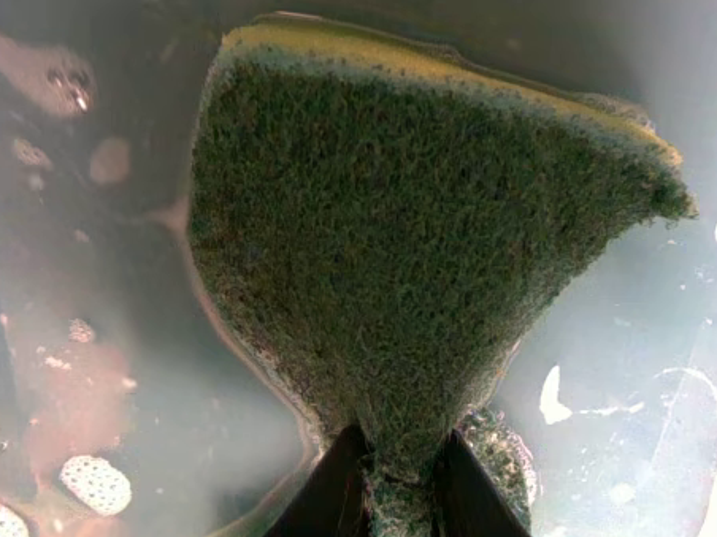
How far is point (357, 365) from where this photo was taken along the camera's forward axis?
0.257 ft

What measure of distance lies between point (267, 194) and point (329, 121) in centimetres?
1.5

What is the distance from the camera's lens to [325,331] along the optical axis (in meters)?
0.080

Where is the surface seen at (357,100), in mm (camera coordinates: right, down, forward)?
(0, -23, 70)

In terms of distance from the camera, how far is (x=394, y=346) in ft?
0.253

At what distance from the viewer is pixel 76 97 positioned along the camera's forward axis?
79 millimetres

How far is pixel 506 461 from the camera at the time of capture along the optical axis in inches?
4.19

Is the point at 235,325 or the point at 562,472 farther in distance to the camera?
the point at 562,472

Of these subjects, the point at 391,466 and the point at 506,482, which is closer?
the point at 391,466

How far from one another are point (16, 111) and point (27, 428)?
0.190 feet

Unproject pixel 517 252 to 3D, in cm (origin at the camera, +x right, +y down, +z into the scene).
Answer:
(2.4, -0.2, 7.5)

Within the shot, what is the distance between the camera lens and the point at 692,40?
0.256 feet

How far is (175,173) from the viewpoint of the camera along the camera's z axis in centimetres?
8.4

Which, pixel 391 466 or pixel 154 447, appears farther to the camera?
pixel 154 447

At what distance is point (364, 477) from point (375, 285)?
0.095ft

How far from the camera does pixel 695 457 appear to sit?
4.49 inches

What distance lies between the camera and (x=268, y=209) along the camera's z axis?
0.079 meters

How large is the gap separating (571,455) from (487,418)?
2.4 centimetres

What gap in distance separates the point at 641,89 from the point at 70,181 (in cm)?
9.2

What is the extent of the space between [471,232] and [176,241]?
4.8 cm

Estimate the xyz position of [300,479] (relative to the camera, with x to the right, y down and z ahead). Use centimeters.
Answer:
(-1.2, 4.4, 10.9)
